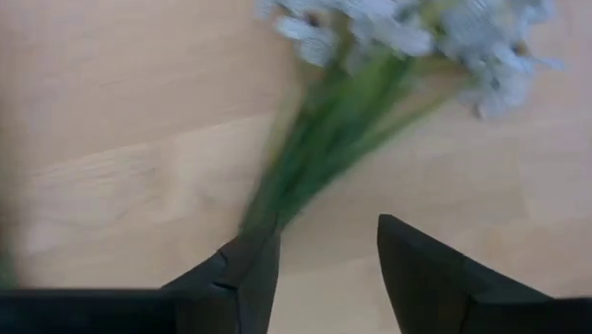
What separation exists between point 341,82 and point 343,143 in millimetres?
36

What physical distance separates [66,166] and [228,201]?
98 millimetres

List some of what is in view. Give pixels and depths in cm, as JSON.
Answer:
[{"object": "pale sprig", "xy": [417, 24], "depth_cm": 16.2}]

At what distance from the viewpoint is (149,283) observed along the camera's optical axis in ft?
0.634

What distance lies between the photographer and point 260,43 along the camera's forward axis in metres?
0.193

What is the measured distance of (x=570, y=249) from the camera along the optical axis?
8.19 inches

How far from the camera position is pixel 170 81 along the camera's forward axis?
0.190m

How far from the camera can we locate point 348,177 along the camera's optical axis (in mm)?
199

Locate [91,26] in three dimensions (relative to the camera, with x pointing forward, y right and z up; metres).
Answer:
(0.187, -0.121, 0.083)

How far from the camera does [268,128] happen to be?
19.4 cm

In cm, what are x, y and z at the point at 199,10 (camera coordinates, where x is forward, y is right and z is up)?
(19.0, -5.8, 9.4)

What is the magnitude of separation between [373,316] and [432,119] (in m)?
0.134

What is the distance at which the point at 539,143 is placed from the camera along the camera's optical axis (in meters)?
0.205

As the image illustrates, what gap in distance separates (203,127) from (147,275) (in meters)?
0.097

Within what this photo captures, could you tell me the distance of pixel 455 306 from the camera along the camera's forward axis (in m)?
0.061
